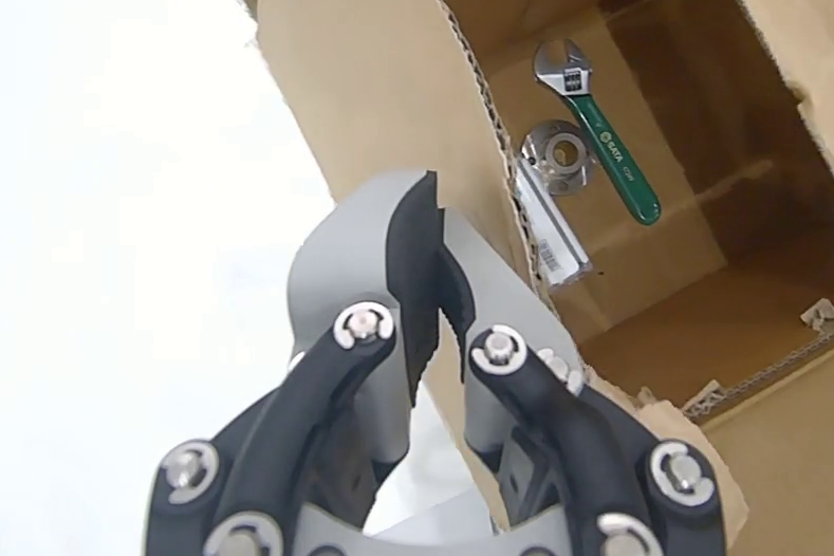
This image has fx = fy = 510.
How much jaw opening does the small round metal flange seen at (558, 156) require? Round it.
Approximately 4 centimeters

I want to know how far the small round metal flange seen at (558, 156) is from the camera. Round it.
Approximately 38 centimeters

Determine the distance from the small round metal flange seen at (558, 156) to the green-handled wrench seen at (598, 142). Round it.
Approximately 3 centimeters

